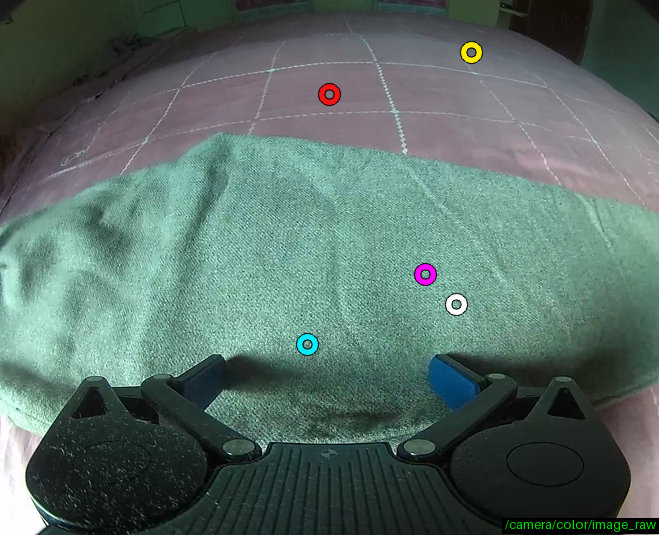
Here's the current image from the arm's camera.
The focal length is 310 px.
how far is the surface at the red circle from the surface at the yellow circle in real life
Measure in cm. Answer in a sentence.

The distance is about 41.3 centimetres.

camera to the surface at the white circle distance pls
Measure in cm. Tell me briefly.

Roughly 15.2 centimetres from the viewpoint.

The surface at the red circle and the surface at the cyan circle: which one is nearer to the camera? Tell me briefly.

The surface at the cyan circle.

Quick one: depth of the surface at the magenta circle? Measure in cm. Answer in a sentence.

That's 16.4 centimetres.

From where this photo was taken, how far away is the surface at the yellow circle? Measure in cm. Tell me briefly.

45.2 centimetres.

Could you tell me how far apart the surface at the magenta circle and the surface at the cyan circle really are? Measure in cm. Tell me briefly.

About 7.5 centimetres, straight-line.

